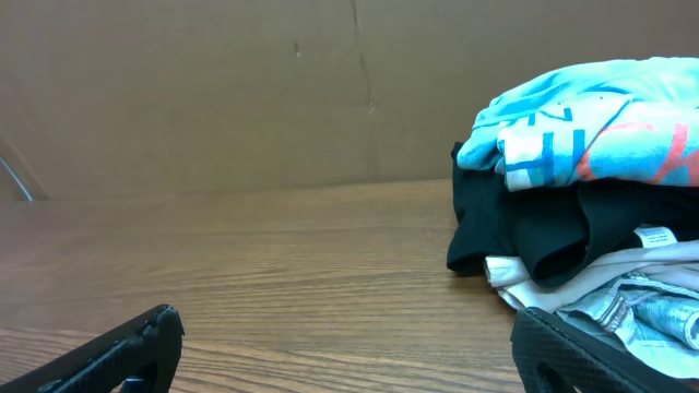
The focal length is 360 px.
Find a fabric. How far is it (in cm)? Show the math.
Location: (561, 225)
Edges: (566, 280), (578, 183)
Apparent span = √((578 - 566)² + (280 - 183)²) = 98 px
True span ≈ 7.8 cm
Distance = focal length · true span / apparent span = 360 · 7.8 / 98 = 28.7 cm
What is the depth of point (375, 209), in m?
0.555
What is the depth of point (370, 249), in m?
0.458
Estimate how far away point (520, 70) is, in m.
0.519
